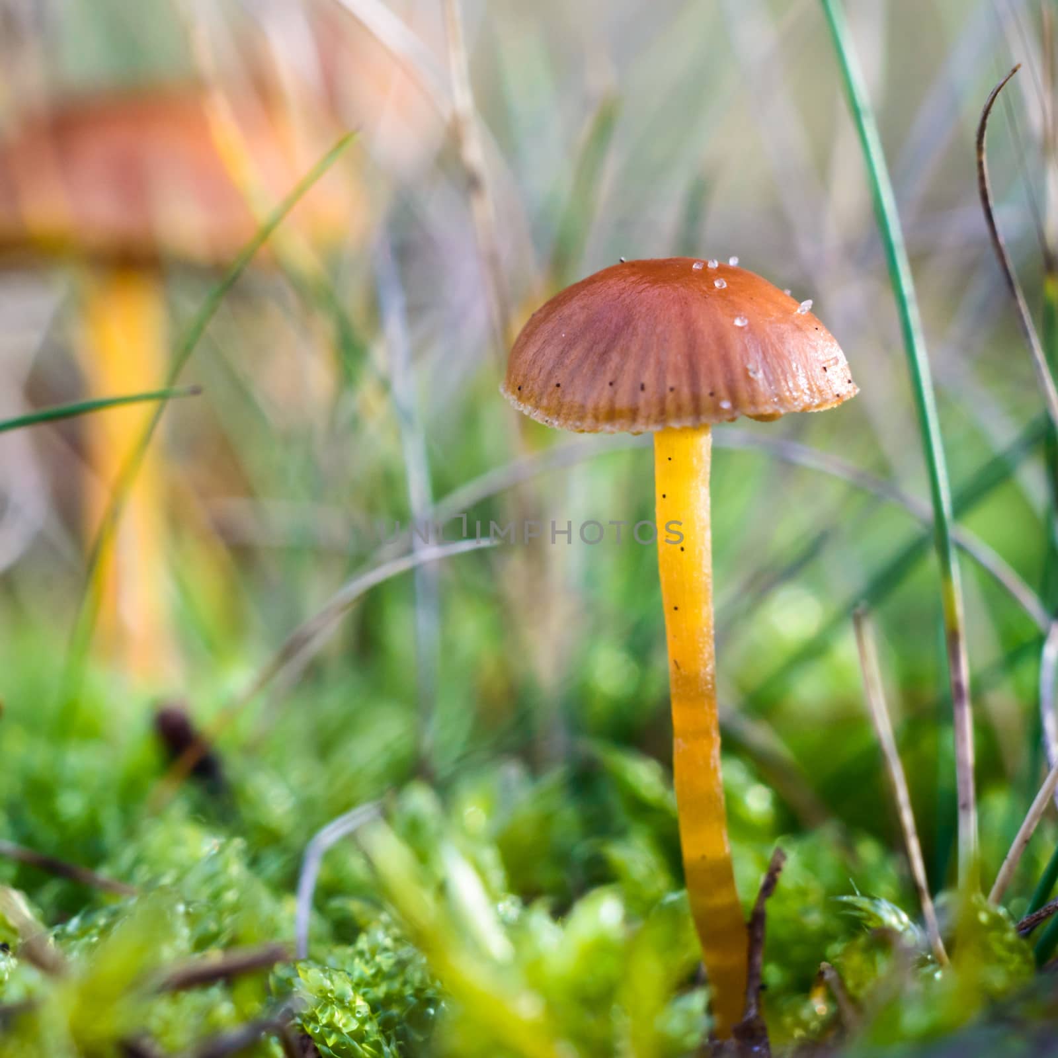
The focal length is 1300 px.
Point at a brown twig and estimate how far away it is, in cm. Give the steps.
Position in the image: (894, 773)
Edge pixels: (856, 611), (941, 964)
Size in the image = sqrt((941 - 856)^2 + (964 - 611)^2) = 363 px
Real size: about 2.2 cm
Depth = focal length * real size / size in the image = 1300 * 2.2 / 363 = 7.9 cm
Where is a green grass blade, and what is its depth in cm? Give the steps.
Position in the image: (148, 433)
Edge pixels: (59, 725), (343, 137)
Size in the image = sqrt((343 - 59)^2 + (725 - 137)^2) = 653 px
Real size: about 4.6 cm
Depth = focal length * real size / size in the image = 1300 * 4.6 / 653 = 9.2 cm
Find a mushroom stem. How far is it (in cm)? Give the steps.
Position in the image: (696, 713)
Edge pixels: (675, 430), (726, 1035)
Size in the image = sqrt((726 - 675)^2 + (1035 - 430)^2) = 607 px
Real size: about 3.6 cm
Depth = focal length * real size / size in the image = 1300 * 3.6 / 607 = 7.7 cm
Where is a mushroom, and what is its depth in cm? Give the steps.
Position in the image: (676, 395)
Edge pixels: (666, 262), (724, 1035)
Size in the image = sqrt((724 - 666)^2 + (1035 - 262)^2) = 775 px
Real size: about 4.3 cm
Depth = focal length * real size / size in the image = 1300 * 4.3 / 775 = 7.2 cm
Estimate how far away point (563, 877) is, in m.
0.099
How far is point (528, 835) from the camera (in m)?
0.102
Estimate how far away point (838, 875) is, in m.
0.095
